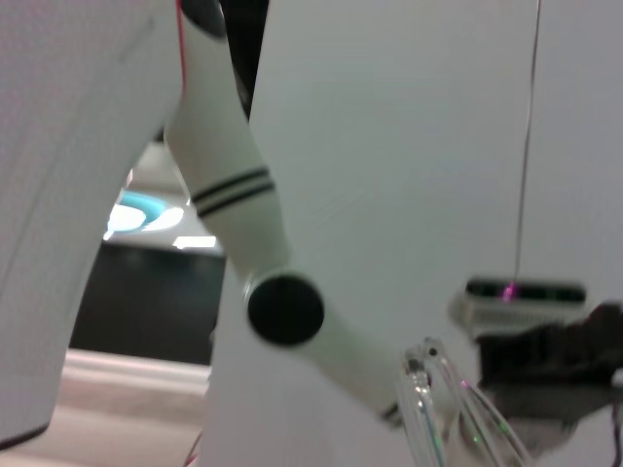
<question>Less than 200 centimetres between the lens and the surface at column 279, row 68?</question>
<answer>Yep</answer>
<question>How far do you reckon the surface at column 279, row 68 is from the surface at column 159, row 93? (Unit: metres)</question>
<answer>~0.506 metres</answer>
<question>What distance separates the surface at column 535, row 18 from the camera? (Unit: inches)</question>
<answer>~31.0 inches</answer>
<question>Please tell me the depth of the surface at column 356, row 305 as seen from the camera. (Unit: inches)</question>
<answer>~29.2 inches</answer>
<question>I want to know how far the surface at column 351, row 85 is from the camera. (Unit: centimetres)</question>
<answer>~79.9 centimetres</answer>
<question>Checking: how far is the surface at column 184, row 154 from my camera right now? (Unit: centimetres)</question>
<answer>~44.8 centimetres</answer>
